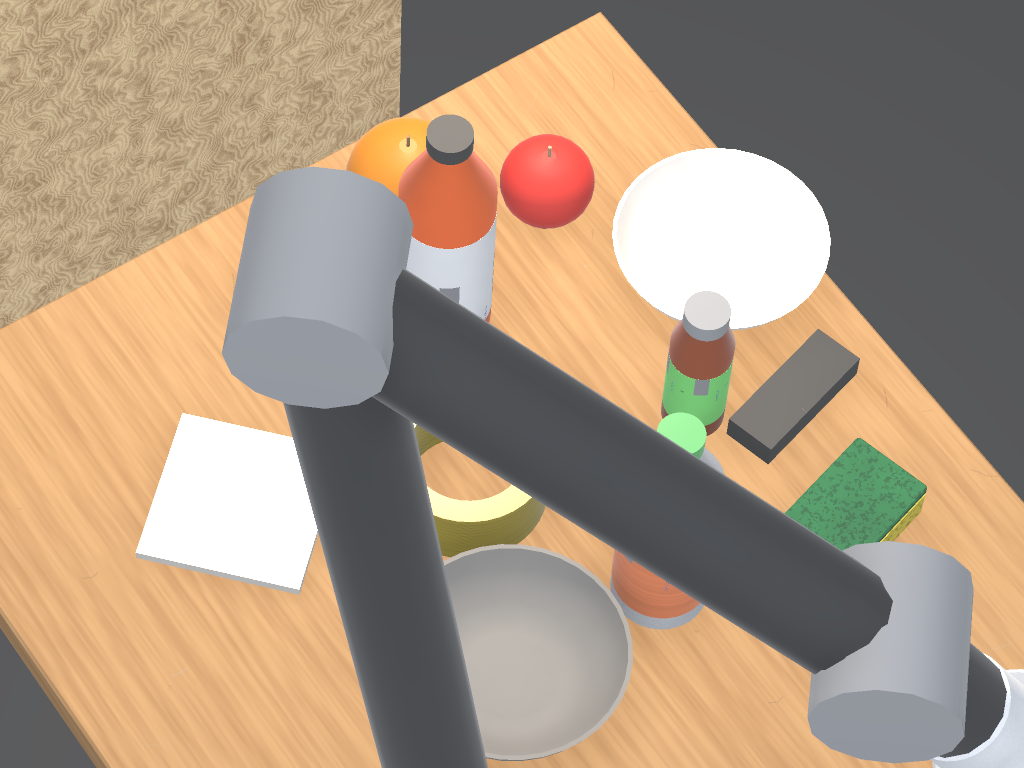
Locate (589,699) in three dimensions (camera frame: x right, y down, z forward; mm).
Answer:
(49, 198, 2301)

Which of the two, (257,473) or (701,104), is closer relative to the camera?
(257,473)

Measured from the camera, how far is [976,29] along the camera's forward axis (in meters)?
3.461

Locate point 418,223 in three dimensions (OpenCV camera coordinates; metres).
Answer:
(-0.060, -0.102, 2.333)

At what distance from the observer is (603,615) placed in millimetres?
2318

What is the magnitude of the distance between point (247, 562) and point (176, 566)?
0.151ft

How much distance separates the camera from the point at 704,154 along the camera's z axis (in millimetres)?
2496

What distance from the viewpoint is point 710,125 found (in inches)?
133.47

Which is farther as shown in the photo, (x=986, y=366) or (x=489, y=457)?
(x=986, y=366)

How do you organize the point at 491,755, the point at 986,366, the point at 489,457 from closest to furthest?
1. the point at 489,457
2. the point at 491,755
3. the point at 986,366

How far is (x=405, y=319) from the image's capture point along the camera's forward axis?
151.1 centimetres

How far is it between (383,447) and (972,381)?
1.726 meters

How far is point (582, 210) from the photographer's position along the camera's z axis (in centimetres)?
248.1

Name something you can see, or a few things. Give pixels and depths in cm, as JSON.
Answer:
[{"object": "bottle", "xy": [452, 215], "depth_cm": 232.3}]

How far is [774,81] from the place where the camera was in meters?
3.420

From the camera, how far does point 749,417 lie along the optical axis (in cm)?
240.8

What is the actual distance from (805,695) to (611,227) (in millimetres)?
376

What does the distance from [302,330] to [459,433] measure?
92 mm
